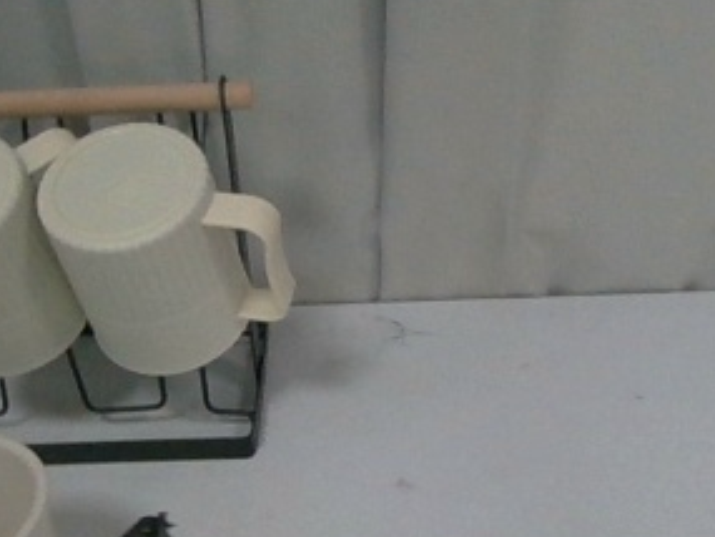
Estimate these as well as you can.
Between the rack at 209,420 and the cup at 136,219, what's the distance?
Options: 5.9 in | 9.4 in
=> 5.9 in
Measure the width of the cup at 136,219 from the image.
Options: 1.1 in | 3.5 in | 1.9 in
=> 3.5 in
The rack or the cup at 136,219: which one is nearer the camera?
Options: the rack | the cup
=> the cup
